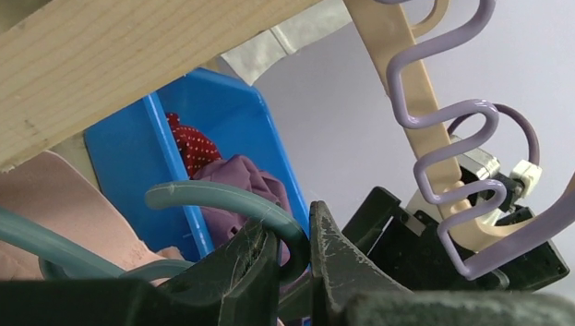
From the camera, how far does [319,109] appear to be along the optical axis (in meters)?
0.855

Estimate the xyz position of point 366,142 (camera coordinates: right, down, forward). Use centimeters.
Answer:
(16.8, -4.3, 82.4)

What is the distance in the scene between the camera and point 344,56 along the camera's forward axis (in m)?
0.832

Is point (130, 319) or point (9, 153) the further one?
point (9, 153)

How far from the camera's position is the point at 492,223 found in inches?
10.50

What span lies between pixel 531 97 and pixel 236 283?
2.717 feet

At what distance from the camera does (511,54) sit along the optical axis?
2.404 feet

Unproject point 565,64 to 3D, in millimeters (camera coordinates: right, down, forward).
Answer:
(533, -189, 708)

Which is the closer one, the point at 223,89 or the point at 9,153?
the point at 9,153

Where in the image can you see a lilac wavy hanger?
(426,119)

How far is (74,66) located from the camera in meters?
0.079

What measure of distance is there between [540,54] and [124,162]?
0.750 meters

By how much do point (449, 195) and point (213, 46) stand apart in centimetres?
21.6

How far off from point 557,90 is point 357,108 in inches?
15.25

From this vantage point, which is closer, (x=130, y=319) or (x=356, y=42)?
(x=130, y=319)

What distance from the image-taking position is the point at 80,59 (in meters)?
0.079

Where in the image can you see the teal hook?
(233,199)

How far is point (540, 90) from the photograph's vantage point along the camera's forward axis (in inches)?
28.54

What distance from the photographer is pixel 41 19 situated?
74 millimetres
